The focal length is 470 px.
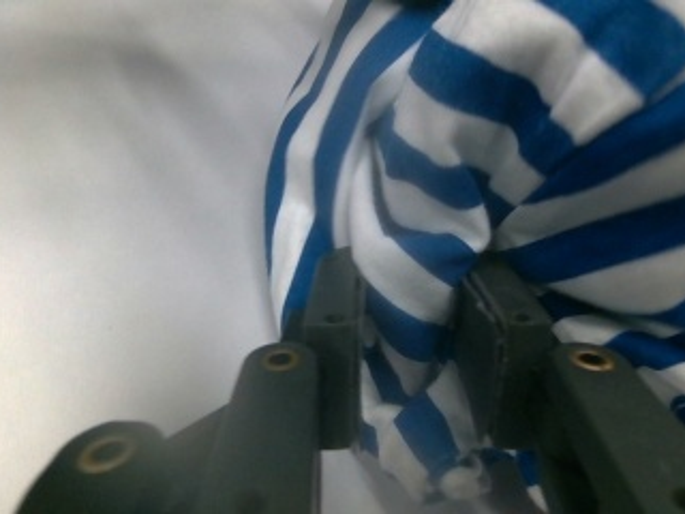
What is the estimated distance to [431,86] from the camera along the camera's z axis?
73mm

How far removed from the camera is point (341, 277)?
0.089m

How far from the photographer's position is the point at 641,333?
0.080 meters

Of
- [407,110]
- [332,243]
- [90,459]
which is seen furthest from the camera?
[332,243]

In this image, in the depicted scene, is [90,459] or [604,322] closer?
[90,459]

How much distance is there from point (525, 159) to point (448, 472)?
6.4 centimetres

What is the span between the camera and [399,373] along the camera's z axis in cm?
9.7

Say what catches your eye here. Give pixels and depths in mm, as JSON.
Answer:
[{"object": "striped cloth", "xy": [574, 161], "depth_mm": 66}]

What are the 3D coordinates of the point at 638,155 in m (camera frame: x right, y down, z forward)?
(0.041, -0.014, 0.062)

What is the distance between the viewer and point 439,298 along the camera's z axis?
88 millimetres

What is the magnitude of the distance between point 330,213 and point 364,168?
0.015m

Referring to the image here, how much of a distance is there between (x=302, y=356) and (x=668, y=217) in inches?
2.30

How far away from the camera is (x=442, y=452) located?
9.4 centimetres

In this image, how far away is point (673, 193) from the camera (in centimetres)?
6.5

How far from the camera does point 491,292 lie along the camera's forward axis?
0.079 metres

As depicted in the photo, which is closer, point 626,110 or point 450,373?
point 626,110

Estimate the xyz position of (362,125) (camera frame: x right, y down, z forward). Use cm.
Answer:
(0.4, -2.8, 9.8)

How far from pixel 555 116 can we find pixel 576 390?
38 mm
